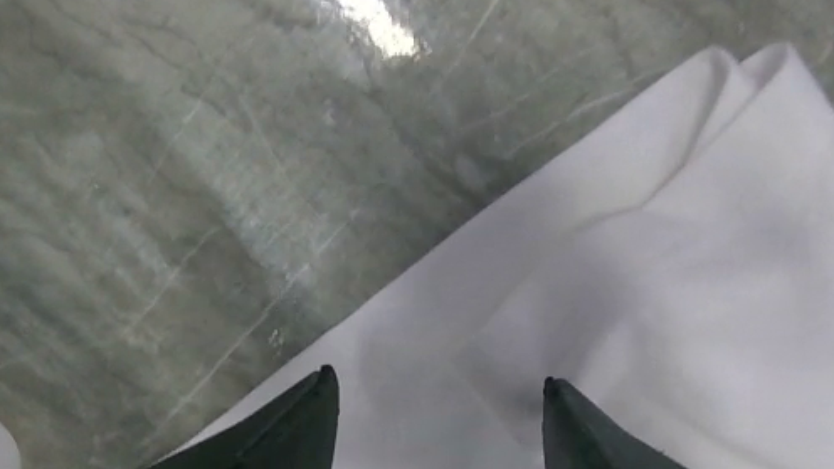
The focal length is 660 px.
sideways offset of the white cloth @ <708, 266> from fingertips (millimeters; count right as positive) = +69
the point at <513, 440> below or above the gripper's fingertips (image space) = below
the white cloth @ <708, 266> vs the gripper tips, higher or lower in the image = higher
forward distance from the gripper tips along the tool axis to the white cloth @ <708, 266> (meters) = 0.04
